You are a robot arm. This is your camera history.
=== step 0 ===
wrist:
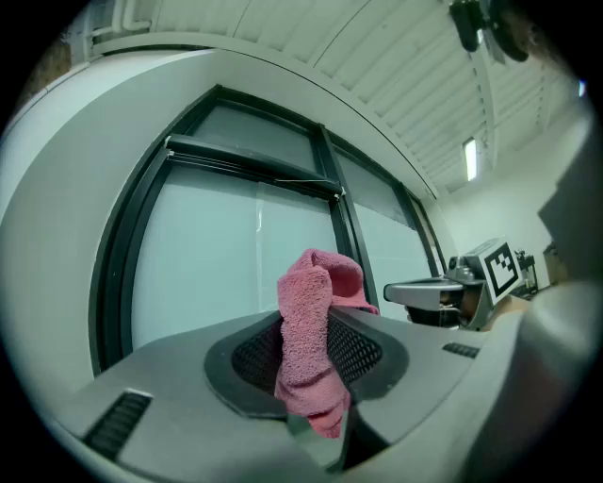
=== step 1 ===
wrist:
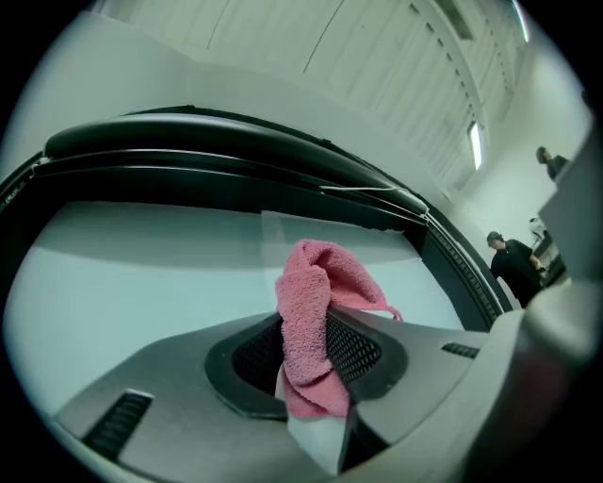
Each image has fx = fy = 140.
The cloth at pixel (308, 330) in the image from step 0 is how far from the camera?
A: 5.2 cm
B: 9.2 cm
B: 9.2 cm
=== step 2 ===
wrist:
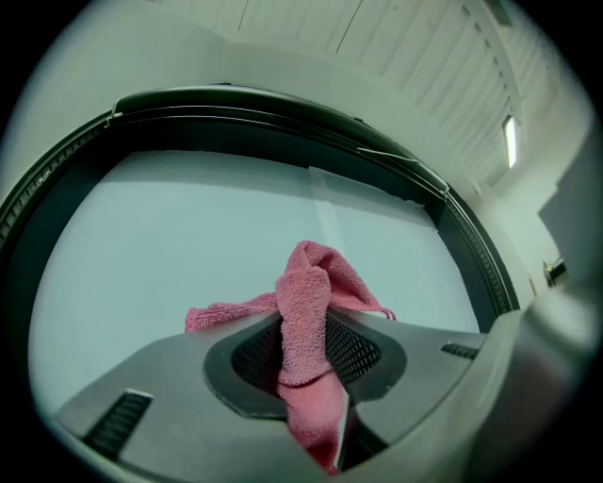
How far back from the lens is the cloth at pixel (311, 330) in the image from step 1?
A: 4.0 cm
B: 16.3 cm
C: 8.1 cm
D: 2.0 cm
C: 8.1 cm
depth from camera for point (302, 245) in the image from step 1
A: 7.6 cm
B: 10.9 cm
B: 10.9 cm
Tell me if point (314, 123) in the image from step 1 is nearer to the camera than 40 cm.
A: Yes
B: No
B: No
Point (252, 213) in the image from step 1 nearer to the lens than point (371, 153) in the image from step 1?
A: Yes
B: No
A: Yes
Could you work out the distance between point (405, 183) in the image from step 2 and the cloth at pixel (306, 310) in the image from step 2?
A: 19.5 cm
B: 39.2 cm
B: 39.2 cm
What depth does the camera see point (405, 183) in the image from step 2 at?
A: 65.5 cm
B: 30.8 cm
B: 30.8 cm
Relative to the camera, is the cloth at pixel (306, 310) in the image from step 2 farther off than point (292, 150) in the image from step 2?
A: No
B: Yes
A: No
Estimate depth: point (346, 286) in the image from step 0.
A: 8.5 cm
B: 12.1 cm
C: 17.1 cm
B: 12.1 cm
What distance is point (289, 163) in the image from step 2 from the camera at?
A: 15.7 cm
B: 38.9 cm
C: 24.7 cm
C: 24.7 cm
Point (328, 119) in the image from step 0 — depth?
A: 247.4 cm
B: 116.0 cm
B: 116.0 cm
